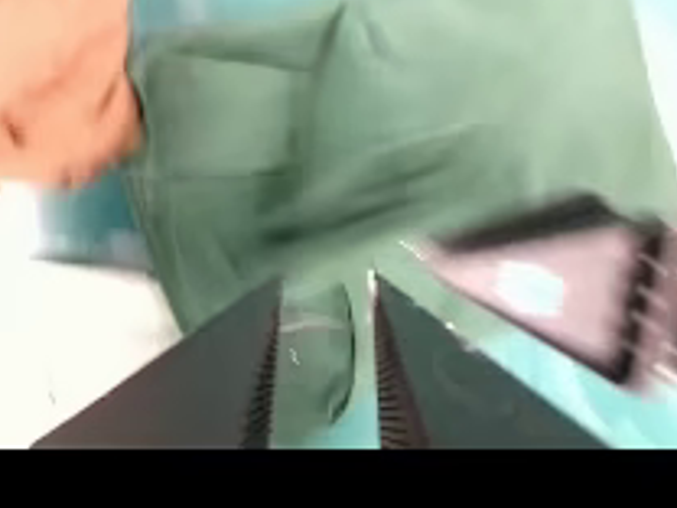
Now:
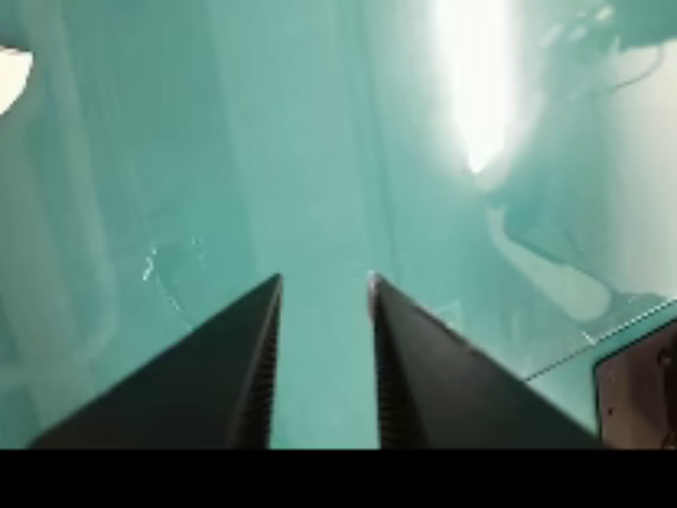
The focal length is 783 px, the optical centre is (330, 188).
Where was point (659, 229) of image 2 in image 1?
out of view
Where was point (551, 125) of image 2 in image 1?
out of view
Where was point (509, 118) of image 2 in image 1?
out of view
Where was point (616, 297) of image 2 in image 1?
out of view
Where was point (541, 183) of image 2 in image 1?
out of view
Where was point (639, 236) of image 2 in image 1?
out of view
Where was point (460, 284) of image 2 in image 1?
out of view
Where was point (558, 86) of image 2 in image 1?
out of view
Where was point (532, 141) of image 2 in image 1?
out of view
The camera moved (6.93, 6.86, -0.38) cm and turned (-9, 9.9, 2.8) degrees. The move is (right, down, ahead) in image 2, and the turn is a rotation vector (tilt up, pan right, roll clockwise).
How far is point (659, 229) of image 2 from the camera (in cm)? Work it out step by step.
Match in image 1: out of view, so can't triangulate
Depth ≈ 66.0 cm
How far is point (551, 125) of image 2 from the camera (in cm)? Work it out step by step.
Match in image 1: out of view, so can't triangulate
Depth ≈ 58.4 cm
